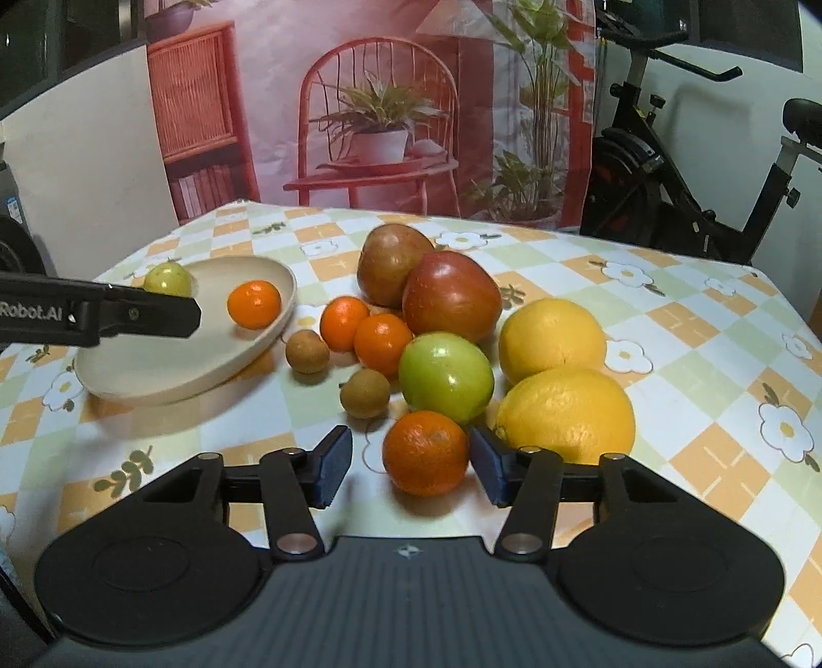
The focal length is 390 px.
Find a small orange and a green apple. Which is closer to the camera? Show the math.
Small orange: pixel (426, 446), depth ≈ 13.1 cm
Green apple: pixel (446, 376), depth ≈ 17.8 cm
Comparison: 13.1 < 17.8
Closer: small orange
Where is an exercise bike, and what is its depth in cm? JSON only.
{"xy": [632, 168], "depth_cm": 100.1}
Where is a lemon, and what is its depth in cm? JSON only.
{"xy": [572, 411], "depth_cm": 13.5}
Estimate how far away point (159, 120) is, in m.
0.614
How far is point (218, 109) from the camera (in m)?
0.661
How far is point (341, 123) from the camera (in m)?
0.796
